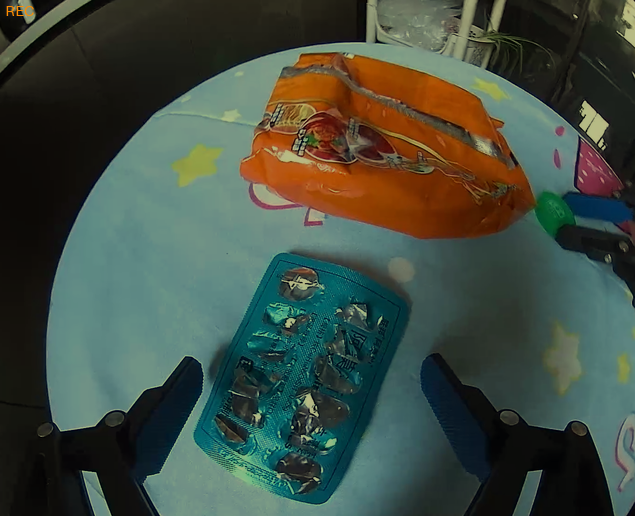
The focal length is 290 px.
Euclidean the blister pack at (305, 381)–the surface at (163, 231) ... 11.9 centimeters
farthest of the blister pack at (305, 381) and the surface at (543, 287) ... the surface at (543, 287)
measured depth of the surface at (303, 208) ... 15.3 centimeters
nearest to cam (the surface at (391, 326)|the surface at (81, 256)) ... the surface at (391, 326)
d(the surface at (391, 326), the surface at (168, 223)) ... 13.6 centimeters
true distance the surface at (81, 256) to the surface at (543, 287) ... 29.7 centimeters
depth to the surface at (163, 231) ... 15.1 centimeters
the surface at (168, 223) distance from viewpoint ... 15.3 centimeters
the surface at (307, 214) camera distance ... 15.1 centimeters
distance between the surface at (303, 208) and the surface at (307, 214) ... 0.4 centimeters
